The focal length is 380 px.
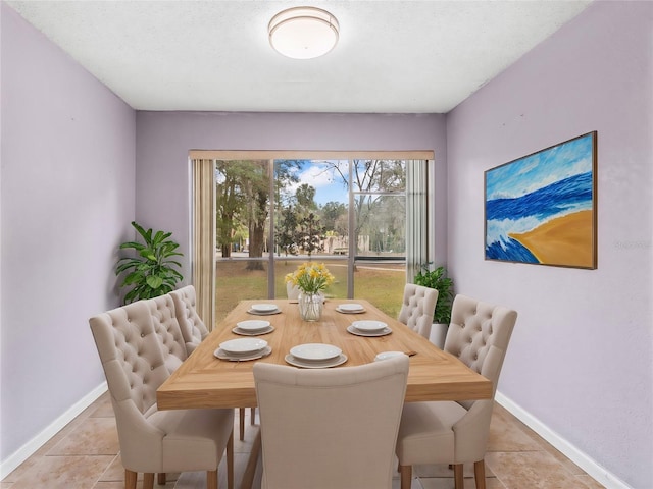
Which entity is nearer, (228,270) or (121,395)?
(121,395)

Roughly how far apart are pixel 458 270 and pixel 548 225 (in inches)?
61.6

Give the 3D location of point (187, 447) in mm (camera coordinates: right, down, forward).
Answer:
(-569, 832, 1565)

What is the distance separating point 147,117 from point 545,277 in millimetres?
4084

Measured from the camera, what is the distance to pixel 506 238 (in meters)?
3.08

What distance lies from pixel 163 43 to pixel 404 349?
8.57ft

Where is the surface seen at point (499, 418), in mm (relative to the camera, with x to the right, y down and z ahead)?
(1325, 1333, 2934)

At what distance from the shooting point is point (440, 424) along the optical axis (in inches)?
66.9

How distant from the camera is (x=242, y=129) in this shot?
419cm

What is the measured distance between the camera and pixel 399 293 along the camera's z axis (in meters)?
6.29

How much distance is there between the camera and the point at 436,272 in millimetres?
4113

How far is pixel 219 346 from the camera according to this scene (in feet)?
5.85

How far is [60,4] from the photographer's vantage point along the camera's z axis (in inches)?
89.7

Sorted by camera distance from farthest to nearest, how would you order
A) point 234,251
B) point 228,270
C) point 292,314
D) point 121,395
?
point 228,270 > point 234,251 > point 292,314 > point 121,395

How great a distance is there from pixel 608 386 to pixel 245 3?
300cm

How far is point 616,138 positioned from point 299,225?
4.45m

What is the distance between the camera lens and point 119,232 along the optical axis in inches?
148

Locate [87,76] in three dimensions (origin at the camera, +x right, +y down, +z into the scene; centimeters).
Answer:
(-196, -138, 314)

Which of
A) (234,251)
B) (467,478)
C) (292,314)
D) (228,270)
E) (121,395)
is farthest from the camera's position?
(228,270)

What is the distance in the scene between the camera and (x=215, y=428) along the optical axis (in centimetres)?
167

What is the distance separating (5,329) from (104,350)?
123cm

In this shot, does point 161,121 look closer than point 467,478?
No

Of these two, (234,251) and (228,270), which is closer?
(234,251)
